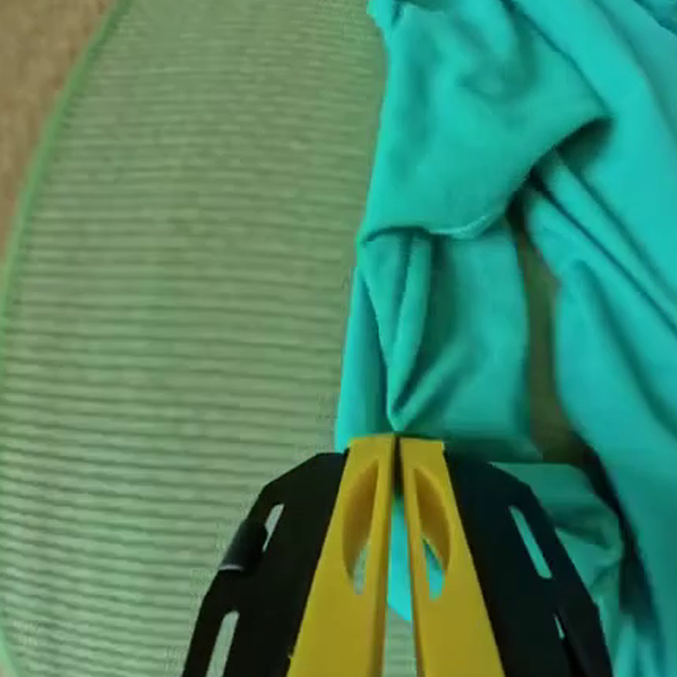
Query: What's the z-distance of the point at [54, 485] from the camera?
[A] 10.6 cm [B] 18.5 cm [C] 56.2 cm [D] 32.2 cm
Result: [B] 18.5 cm
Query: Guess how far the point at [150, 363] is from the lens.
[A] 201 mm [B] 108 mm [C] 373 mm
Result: [A] 201 mm
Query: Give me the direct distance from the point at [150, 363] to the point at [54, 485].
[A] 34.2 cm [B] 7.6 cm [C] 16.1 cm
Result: [B] 7.6 cm
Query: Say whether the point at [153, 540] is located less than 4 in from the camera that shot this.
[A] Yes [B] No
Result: [B] No
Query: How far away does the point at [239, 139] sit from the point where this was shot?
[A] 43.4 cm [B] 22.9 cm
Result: [B] 22.9 cm
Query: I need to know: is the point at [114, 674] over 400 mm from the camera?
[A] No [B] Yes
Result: [A] No
